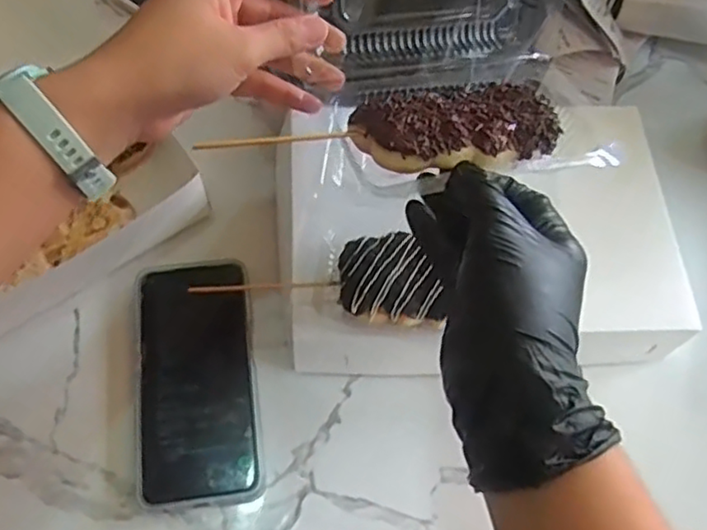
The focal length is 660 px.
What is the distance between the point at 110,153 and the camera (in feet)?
1.01

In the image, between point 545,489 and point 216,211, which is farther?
point 216,211

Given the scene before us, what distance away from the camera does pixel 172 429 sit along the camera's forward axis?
1.418ft

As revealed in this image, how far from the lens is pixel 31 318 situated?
0.47 meters

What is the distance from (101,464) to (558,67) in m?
0.46

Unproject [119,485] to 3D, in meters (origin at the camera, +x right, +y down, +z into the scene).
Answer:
(-0.150, 0.142, 0.422)

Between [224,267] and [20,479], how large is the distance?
0.19 m

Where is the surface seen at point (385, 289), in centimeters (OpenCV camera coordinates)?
(1.9, 1.5, 39.4)

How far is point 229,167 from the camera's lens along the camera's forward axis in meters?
0.52

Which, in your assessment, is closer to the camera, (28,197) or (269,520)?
(28,197)

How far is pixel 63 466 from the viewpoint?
1.383ft

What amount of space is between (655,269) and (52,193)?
1.241 ft

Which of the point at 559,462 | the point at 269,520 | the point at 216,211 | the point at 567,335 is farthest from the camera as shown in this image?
the point at 216,211

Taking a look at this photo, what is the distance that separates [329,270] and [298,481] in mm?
139

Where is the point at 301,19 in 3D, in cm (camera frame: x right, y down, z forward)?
(-2.7, -12.9, 34.4)

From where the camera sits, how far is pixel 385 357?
0.46 m

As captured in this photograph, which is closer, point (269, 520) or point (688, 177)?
point (269, 520)

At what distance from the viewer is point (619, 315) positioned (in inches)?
17.55

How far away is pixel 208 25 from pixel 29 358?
285 mm

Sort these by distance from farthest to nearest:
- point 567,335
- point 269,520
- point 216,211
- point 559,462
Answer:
point 216,211 → point 269,520 → point 567,335 → point 559,462

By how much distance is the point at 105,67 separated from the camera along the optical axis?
0.939 ft

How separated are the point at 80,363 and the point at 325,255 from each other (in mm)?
190

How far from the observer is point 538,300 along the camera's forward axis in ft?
0.83
